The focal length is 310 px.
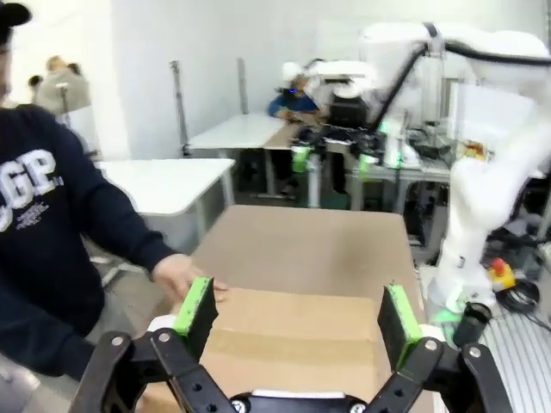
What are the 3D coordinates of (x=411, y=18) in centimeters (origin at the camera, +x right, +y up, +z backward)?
(128.0, 181.3, -236.3)

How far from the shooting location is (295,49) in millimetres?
2774

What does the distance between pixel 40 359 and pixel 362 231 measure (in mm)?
844

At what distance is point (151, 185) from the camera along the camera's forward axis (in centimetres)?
134.7

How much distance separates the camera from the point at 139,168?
1.585 m

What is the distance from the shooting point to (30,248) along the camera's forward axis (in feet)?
1.374

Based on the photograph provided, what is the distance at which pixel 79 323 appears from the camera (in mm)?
561

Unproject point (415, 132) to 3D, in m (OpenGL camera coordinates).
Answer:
(1.119, 0.633, -2.293)

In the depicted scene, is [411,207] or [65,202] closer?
[65,202]

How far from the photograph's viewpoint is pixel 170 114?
2.186 meters

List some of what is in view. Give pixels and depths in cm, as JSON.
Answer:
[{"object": "box", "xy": [293, 336], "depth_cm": 45.7}]

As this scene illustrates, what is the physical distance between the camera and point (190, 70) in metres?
2.351

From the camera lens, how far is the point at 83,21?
1476 mm

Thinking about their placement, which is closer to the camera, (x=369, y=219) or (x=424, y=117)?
(x=369, y=219)

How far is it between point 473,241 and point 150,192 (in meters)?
1.206

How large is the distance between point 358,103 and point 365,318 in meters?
0.352

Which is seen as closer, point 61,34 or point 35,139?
point 35,139

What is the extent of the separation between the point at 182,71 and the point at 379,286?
2223mm
